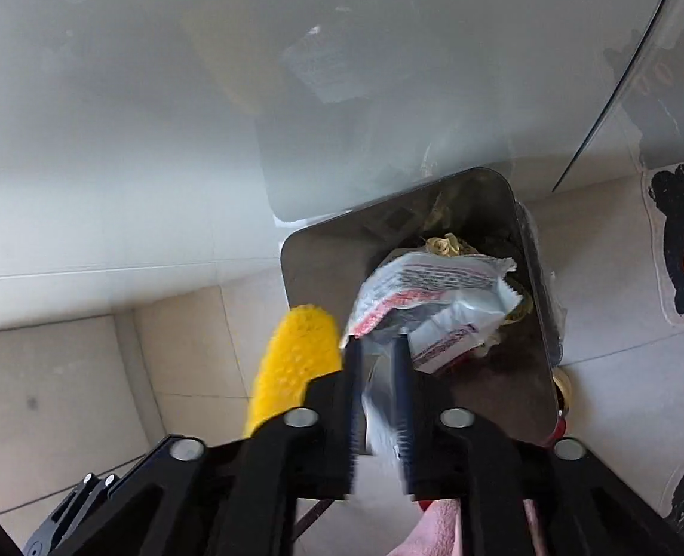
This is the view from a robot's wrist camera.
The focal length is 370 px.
<question>Less than 300 millimeters from the camera: is that where the point at (484, 163) is?</question>
<answer>yes</answer>
<question>How far would I have to move to get from the point at (446, 437) to the point at (484, 163) in a straight line (mm)? Just the number.</question>
<answer>196</answer>
<question>Are the camera and the point at (91, 224) separated by more than 300 millimeters?</question>
<answer>no</answer>
<question>Estimate the camera's range to the point at (255, 225). In mm, please. Just the number.</question>
<answer>272</answer>
<question>Depth reading at the point at (446, 437) (mm)? Just the number.</question>
<answer>70</answer>
